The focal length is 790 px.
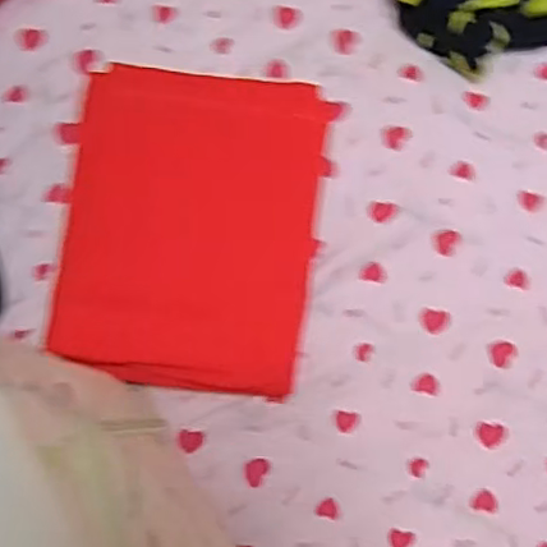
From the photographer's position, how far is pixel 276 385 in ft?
2.066

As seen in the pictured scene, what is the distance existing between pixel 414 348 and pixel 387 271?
6.5 centimetres

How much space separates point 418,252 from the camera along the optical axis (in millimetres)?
638

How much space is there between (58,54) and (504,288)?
0.425 metres

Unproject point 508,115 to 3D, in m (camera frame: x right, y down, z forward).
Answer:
(0.200, -0.135, 0.657)

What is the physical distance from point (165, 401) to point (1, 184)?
0.226 m

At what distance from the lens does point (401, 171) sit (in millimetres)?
647

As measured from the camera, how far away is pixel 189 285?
63.7cm

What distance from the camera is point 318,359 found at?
0.628 m

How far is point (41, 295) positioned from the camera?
0.644 metres

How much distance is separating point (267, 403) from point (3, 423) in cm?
32.6

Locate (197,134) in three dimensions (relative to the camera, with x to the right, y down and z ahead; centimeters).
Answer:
(-6.3, -11.6, 65.4)

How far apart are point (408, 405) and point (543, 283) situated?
14.9 cm

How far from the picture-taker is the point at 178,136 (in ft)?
2.141

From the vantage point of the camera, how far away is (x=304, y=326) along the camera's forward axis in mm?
631

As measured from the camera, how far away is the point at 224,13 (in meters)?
0.680

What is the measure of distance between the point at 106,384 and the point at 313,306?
17.0 centimetres

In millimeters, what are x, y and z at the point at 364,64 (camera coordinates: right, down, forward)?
(79, -180, 665)
